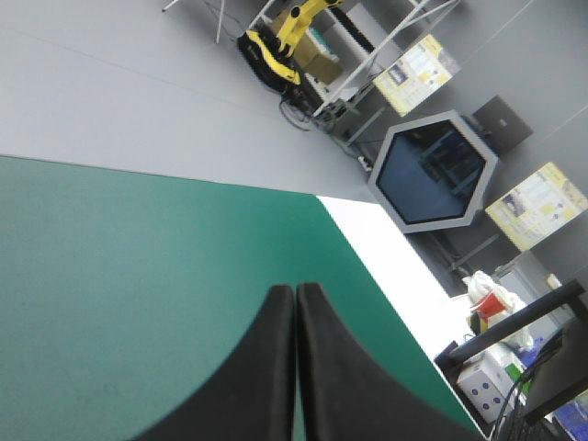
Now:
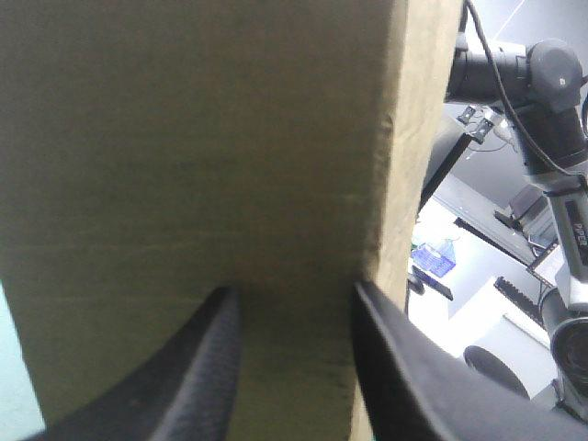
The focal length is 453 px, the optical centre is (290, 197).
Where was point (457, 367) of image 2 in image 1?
on the gripper
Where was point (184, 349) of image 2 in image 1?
on the gripper
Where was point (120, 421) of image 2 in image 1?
on the gripper
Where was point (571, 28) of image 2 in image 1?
out of view
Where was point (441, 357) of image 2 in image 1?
on the gripper
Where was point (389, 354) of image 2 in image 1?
on the gripper
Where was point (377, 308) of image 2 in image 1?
on the gripper
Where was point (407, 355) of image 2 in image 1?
on the gripper
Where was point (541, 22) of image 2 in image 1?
out of view
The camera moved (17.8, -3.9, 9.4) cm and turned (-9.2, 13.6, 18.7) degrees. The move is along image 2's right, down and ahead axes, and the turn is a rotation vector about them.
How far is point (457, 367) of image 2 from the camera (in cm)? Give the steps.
Same point in image 1: it moves with the camera, so can't triangulate
Estimated depth ≈ 7.8 cm
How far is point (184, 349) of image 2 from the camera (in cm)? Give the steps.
Same point in image 1: it moves with the camera, so can't triangulate
Estimated depth ≈ 8.5 cm
